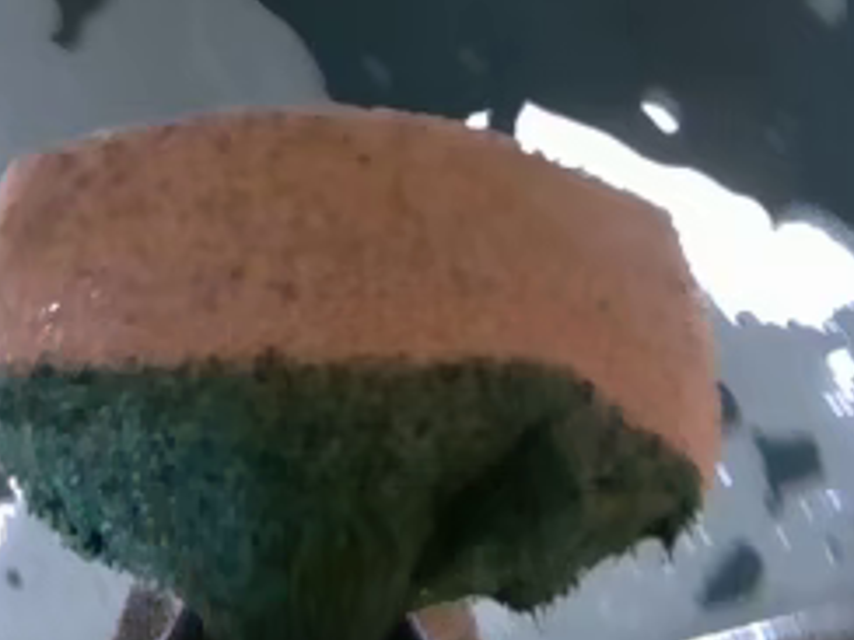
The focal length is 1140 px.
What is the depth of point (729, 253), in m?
0.184
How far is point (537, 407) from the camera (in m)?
0.074
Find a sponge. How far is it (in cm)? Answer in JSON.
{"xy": [337, 358], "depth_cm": 6.9}
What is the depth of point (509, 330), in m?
0.073
